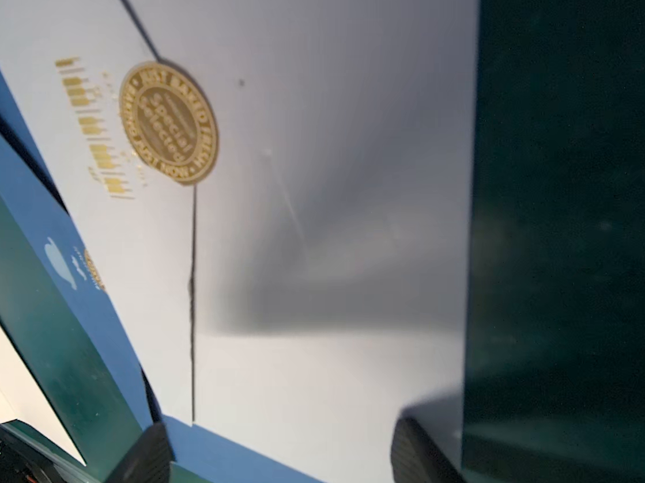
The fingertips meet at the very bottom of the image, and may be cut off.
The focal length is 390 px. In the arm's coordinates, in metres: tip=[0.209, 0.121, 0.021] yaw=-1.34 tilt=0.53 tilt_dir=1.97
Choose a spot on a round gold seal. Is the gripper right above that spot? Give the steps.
Round gold seal: at (166, 123)
Spot straight below the gripper: (307, 393)
Offset right in the picture ≈ -0.038 m
Offset up in the picture ≈ 0.066 m
Picture right, in the arm's axes = (cos(yaw), sin(yaw)) = (cos(-1.34), sin(-1.34)) = (0.229, -0.973)
Picture up, in the arm's axes = (-sin(yaw), cos(yaw)) = (0.973, 0.229)
Move = offset right * picture right + offset up * picture up = -0.038 * (0.229, -0.973) + 0.066 * (0.973, 0.229) = (0.056, 0.052) m
New position = tip + move = (0.209, 0.121) + (0.056, 0.052) = (0.265, 0.173) m
Distance to move = sqrt(0.056^2 + 0.052^2) = 0.076 m
Lined up (within 0.02 m)? 0.076 >= 0.02, so no
